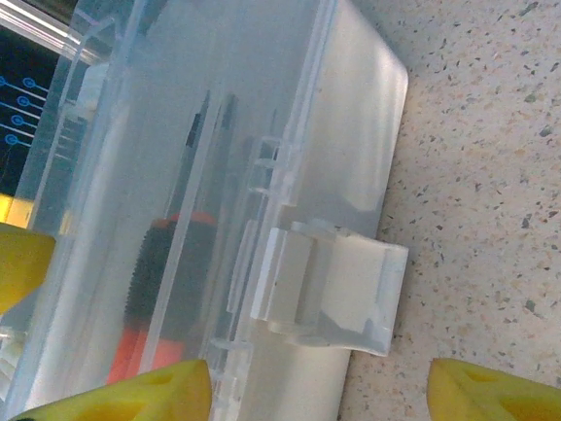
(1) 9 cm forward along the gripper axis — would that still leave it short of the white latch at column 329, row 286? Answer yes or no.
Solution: no
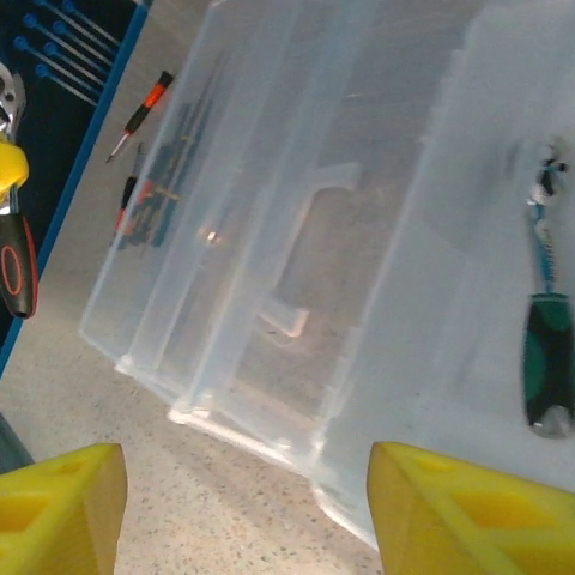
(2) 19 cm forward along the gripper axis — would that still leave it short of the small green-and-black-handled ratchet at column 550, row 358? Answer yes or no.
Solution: no
